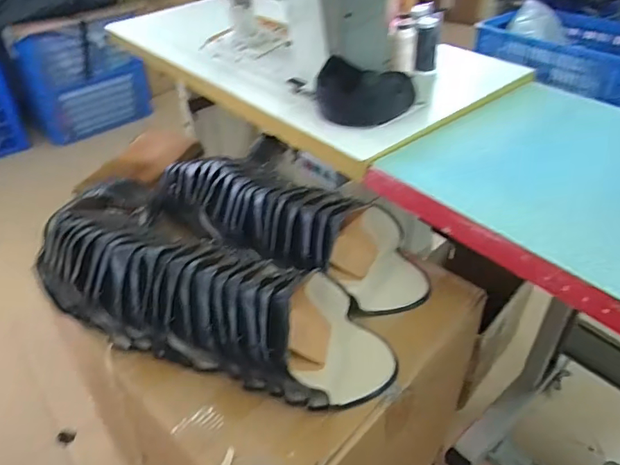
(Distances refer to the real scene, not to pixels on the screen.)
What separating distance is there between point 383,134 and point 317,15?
27.3 centimetres

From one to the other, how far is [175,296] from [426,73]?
774 millimetres

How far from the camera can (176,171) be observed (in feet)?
3.14

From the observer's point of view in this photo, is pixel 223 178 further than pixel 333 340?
Yes

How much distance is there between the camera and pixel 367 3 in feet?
3.01

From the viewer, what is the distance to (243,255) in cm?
76.7

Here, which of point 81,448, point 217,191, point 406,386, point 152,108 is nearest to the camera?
point 406,386

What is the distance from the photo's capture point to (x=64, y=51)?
2.20 m

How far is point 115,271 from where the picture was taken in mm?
694

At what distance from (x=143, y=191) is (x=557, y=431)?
1.33m

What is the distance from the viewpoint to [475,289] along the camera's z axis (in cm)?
79.2

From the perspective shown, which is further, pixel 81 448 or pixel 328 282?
pixel 81 448

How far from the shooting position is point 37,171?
2092 mm

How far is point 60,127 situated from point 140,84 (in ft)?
1.52

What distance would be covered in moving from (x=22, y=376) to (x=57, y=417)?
0.574 ft

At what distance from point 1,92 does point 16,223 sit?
0.80 meters

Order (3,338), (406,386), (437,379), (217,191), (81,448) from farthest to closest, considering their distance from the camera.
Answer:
(3,338) → (81,448) → (217,191) → (437,379) → (406,386)

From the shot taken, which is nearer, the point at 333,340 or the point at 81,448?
the point at 333,340

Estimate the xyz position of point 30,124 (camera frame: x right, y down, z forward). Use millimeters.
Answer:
(-1400, -541, 2349)

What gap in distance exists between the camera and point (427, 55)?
1.08 m

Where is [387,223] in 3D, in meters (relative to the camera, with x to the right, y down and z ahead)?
(0.133, -0.016, 0.840)

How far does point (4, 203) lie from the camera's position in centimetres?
185.7

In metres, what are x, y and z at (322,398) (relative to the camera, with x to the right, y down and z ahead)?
(0.016, 0.213, 0.636)
